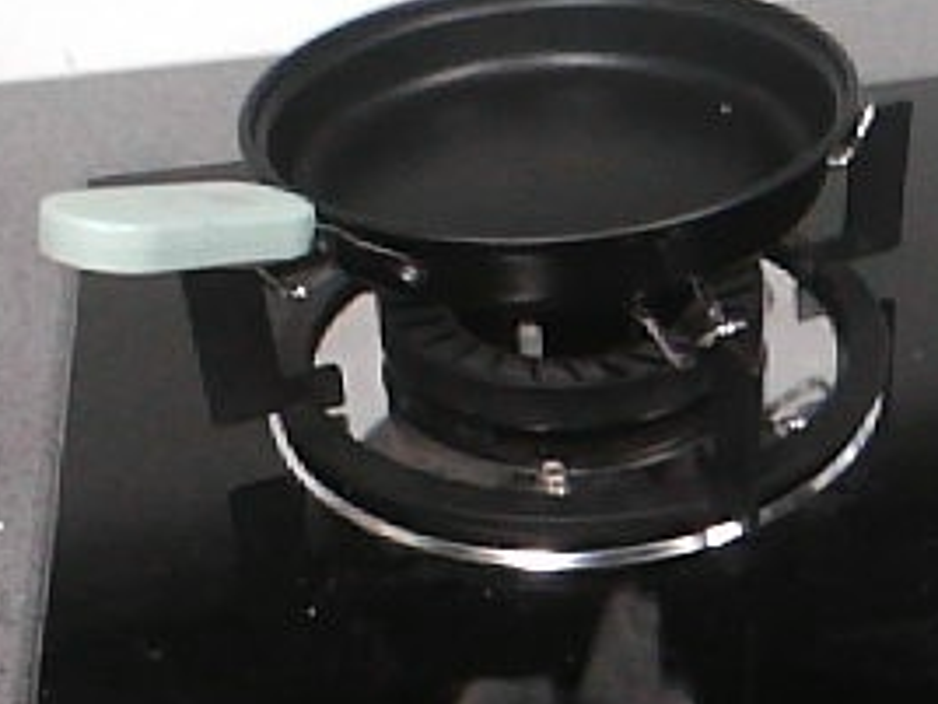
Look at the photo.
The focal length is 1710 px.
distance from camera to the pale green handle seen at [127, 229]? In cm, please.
34.1 centimetres
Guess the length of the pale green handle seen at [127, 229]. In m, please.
0.061 metres
